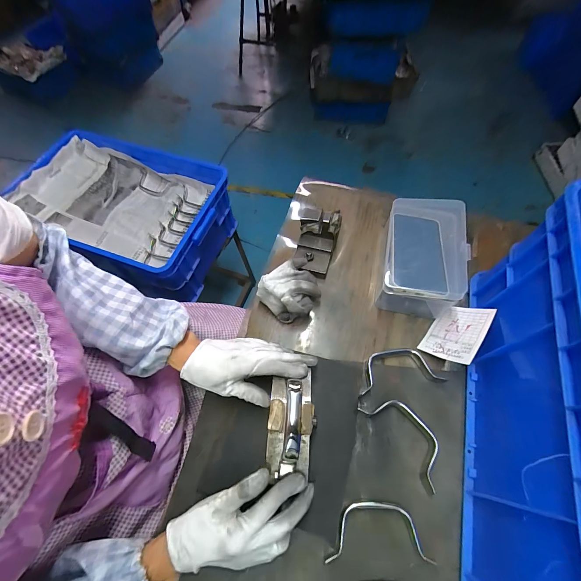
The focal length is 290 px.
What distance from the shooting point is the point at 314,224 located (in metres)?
0.491

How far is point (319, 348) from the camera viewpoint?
454mm

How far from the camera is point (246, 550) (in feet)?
0.971

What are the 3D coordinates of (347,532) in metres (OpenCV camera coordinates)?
(0.069, 0.293, 0.355)

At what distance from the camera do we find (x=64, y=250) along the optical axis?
34.3cm

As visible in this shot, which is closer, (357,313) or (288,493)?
(288,493)

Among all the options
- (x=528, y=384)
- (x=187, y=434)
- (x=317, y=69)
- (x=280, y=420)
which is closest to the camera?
(x=280, y=420)

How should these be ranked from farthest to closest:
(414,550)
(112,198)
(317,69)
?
(317,69)
(112,198)
(414,550)

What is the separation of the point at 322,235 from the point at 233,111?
1976 mm

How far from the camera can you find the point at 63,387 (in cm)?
24.1

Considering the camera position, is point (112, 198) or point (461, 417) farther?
point (112, 198)

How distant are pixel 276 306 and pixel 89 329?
243 millimetres

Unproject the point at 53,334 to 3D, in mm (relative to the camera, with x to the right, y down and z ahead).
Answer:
(-195, 36, 241)

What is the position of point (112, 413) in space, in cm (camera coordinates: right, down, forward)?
(-21.3, 14.7, 35.1)

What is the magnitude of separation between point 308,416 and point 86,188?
946 mm

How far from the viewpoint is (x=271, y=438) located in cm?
34.0

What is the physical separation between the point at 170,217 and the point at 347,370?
65.6 centimetres

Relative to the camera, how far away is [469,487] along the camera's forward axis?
1.187 ft

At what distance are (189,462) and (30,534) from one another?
0.196 m

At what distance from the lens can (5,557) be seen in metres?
0.202

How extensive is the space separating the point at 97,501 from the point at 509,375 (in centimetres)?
56.3

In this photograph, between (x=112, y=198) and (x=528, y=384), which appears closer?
(x=528, y=384)

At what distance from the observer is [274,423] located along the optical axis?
0.305 m
